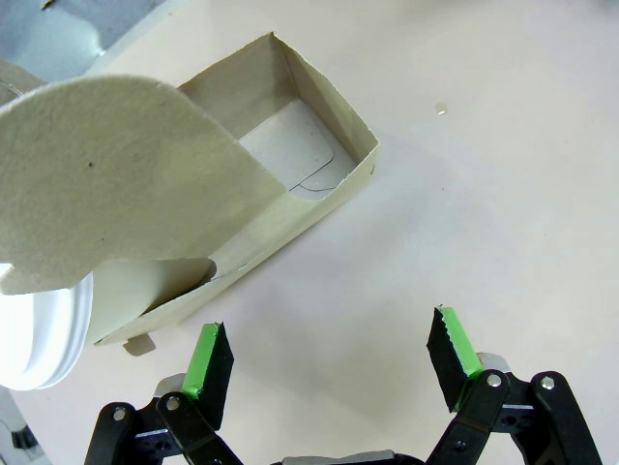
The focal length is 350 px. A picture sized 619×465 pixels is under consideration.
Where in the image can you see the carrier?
(194, 185)

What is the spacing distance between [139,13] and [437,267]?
0.37 meters

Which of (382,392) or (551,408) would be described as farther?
(382,392)

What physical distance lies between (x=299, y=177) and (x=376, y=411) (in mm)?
177

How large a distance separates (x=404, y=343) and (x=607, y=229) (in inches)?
7.62

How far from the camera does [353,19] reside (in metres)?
0.25

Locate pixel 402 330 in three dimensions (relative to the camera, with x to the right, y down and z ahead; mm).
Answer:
(65, 64, 231)

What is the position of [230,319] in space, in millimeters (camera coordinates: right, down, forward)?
(-57, 60, 248)

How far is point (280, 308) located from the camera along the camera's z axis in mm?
243

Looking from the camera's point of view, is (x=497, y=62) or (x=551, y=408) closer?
(x=551, y=408)

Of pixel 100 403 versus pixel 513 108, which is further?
pixel 100 403

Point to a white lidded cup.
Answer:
[34,334]

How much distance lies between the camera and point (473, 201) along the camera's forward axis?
0.23m

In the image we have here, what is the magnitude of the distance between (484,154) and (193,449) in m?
0.25

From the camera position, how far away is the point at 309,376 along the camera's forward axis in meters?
0.24

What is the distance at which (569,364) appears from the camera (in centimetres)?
20.9

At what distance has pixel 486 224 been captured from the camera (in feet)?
0.74

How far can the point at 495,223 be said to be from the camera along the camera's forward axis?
22.5 centimetres

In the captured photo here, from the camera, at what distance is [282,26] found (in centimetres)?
25.6
